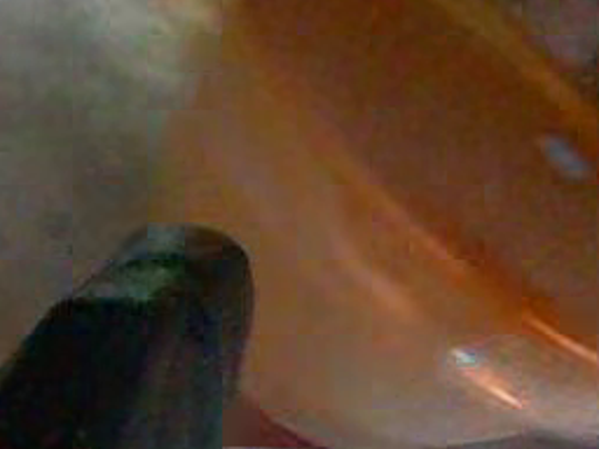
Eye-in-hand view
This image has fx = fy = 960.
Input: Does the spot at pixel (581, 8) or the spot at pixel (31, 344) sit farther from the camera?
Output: The spot at pixel (581, 8)
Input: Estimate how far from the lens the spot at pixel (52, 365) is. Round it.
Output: About 0.07m
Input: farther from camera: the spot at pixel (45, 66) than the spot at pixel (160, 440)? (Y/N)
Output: Y
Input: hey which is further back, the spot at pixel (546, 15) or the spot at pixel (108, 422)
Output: The spot at pixel (546, 15)
